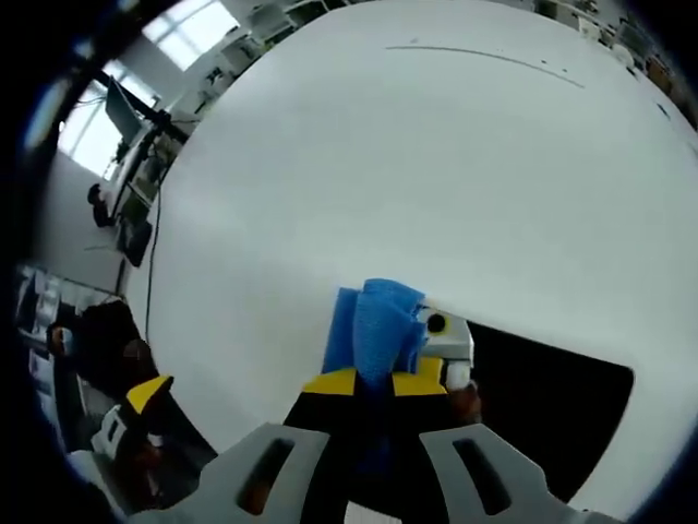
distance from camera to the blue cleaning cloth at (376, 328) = 4.0 inches.
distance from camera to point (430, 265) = 5.6 inches.
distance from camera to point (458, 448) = 2.0 inches.
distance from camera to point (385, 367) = 3.8 inches.
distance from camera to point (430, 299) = 5.4 inches.
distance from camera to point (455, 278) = 5.4 inches.
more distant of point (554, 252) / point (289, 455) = Point (554, 252).
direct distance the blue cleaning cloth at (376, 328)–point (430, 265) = 2.4 inches.
